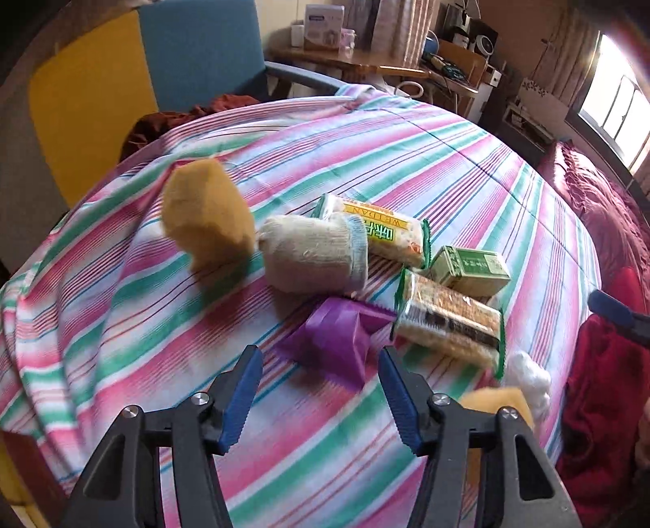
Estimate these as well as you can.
| the surface at 436,476 camera distance | 4.4 cm. |
| the surface at 280,371 distance from the surface at 298,265 | 7.0 cm. |
| the surface at 298,265 depth (from camera) | 15.8 cm. |
| the surface at 198,401 → the surface at 403,489 length | 14.3 cm. |
| foreground pick, the surface at 403,489 vs the surface at 262,186 | The surface at 403,489. |
| the surface at 147,408 → the surface at 262,186 length | 22.7 cm. |
| nearer the camera, the surface at 147,408 or the surface at 198,401 | The surface at 198,401. |
| sensor-to-surface at 280,371 distance | 15.6 cm. |
